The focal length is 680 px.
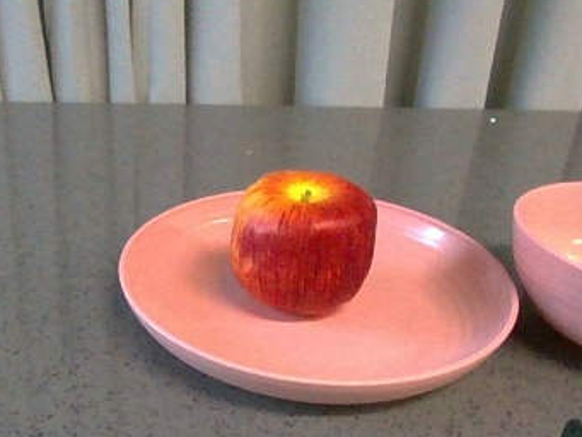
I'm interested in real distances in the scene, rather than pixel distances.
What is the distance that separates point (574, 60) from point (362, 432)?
60.8cm

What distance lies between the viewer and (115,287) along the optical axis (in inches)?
14.52

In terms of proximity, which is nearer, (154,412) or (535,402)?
(154,412)

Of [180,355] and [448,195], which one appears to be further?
[448,195]

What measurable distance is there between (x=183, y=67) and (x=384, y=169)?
0.257m

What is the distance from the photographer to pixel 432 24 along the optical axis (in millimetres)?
752

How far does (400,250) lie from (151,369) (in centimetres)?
17.3

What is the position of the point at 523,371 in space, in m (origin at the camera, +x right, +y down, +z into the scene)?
(0.108, 0.072, 0.331)

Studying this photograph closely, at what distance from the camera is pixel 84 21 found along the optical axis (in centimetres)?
68.0

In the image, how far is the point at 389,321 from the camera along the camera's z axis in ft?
1.148

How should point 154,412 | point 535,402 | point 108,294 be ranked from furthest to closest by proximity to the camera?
point 108,294 → point 535,402 → point 154,412

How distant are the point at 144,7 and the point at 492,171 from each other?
36.4 cm

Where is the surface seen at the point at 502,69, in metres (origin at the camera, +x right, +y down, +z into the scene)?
(0.226, -0.159, 0.793)

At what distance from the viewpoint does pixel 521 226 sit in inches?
13.43

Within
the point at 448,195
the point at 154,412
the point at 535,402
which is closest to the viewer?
the point at 154,412

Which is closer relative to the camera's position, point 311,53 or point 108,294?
point 108,294

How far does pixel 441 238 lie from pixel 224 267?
0.124 m

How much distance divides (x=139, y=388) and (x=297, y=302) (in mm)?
86

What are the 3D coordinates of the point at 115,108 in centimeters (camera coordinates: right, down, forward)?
(-18.4, -11.4, 70.6)

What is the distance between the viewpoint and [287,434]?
27.2 centimetres

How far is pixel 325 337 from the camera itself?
0.334m

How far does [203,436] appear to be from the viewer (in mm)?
265

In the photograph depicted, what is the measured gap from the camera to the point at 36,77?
0.697m
